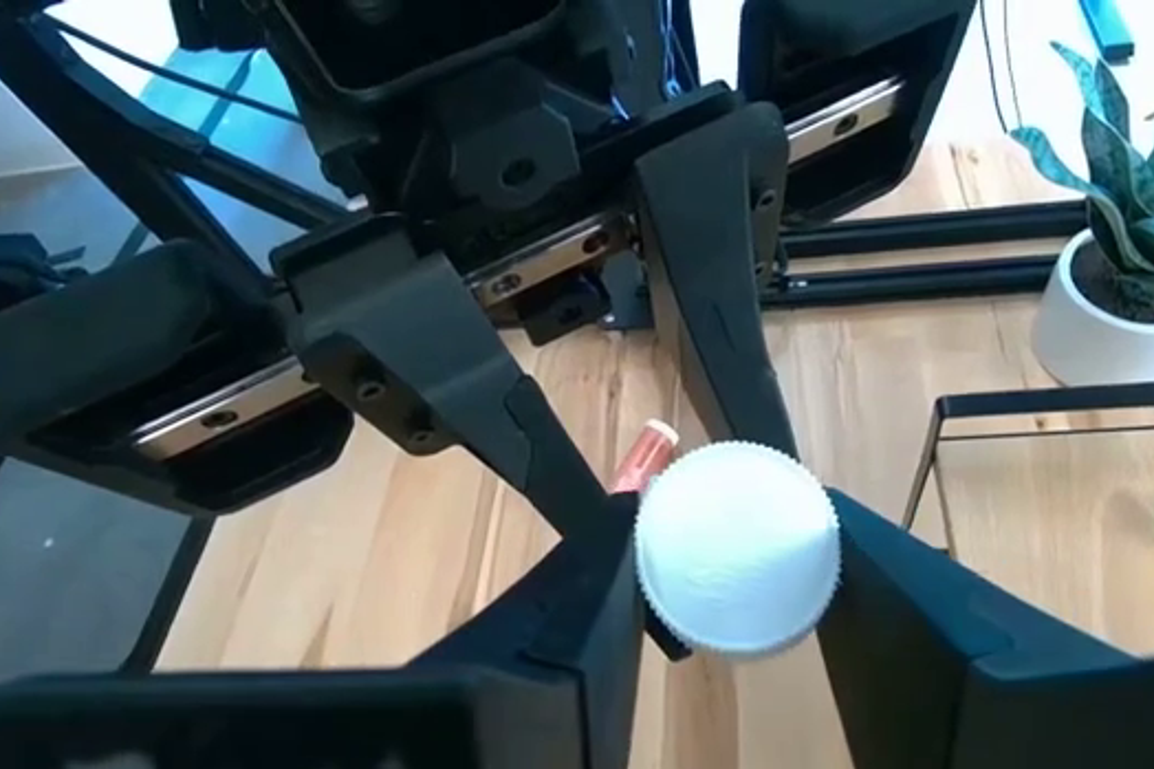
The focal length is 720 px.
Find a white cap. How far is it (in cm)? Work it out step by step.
Location: (734, 521)
Opposite edges: (737, 443), (737, 655)
Size in the image = 655 - 443 = 212 px
Physical size ≈ 2.6 cm
Depth = focal length * physical size / size in the image = 720 * 2.6 / 212 = 8.8 cm
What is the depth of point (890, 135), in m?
0.150
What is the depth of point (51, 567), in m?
1.678
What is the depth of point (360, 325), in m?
0.112
